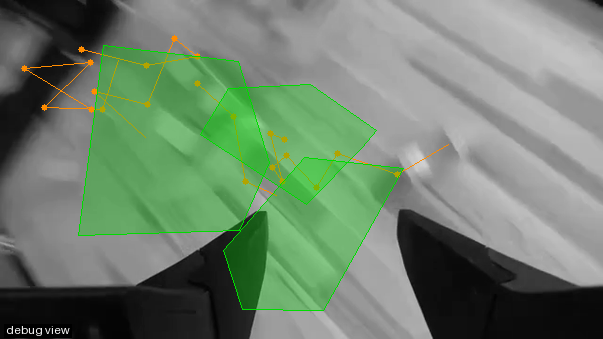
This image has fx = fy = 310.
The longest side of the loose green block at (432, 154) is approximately 6.4 centimeters.
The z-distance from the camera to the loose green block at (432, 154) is 31.3 centimeters.
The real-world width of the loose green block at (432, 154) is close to 3.6 centimeters.
